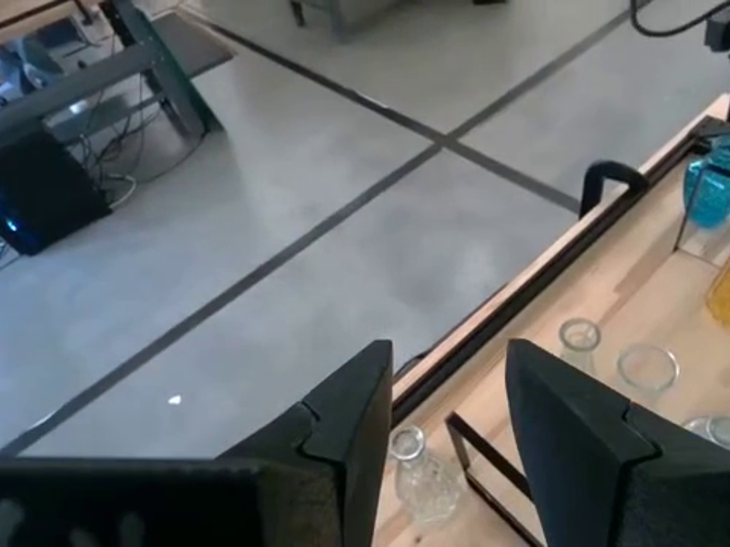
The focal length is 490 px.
The camera sees the spot at pixel (668,111) at a depth of 2.18m.
The distance between the lens and the spot at pixel (126,260) is 2.41m.
The camera sees the spot at pixel (415,107) at a depth of 2.71m.
The offset in depth of the spot at pixel (487,91) relative to the spot at pixel (554,152) is 0.47m.
Weighing the spot at pixel (23,380) against the spot at pixel (122,119) for camera distance, the nearer is the spot at pixel (23,380).
